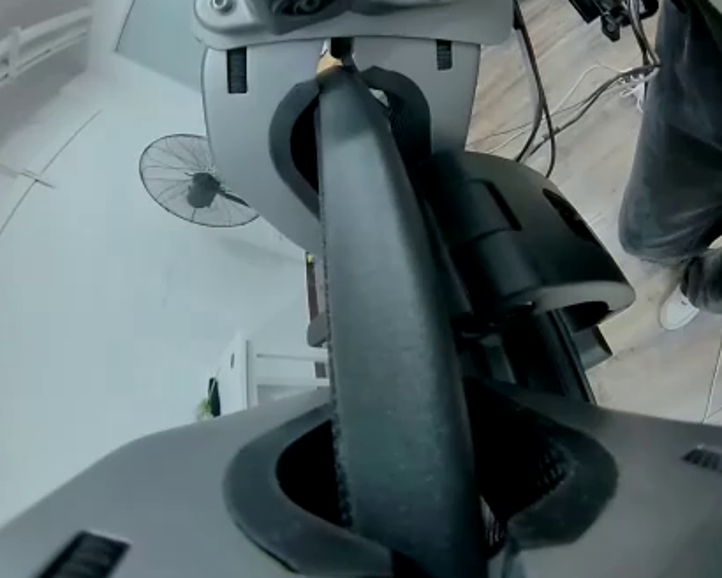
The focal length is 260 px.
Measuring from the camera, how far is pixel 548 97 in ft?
3.49

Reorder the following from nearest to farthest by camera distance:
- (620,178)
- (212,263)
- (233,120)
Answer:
(233,120) → (620,178) → (212,263)

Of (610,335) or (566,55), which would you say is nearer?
(610,335)

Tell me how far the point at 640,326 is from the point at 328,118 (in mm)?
1247

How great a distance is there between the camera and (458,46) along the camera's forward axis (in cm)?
7.8

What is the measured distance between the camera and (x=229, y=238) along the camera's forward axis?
2.28m

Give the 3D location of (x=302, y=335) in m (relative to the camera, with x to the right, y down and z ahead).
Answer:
(-0.508, 0.402, 2.334)

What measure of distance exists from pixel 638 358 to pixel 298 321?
2.33 meters

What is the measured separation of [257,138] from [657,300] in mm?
1279

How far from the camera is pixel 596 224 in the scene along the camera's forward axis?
2.822 feet

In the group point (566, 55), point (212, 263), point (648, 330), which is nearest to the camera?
point (648, 330)

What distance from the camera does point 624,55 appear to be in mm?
669

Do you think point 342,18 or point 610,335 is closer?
point 342,18

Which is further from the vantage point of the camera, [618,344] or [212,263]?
[212,263]

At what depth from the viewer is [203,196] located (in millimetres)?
1778

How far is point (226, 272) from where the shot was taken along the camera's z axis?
83.76 inches

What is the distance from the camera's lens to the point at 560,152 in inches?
39.66

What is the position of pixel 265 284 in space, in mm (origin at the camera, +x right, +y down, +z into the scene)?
(-837, -28, 2343)

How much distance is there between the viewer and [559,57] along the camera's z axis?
99.8cm

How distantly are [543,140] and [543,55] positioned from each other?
2.519 feet

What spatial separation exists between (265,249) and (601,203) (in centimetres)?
259.0

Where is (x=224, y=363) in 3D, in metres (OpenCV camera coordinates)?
(-0.752, 0.415, 1.440)

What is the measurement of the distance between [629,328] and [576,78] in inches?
56.62
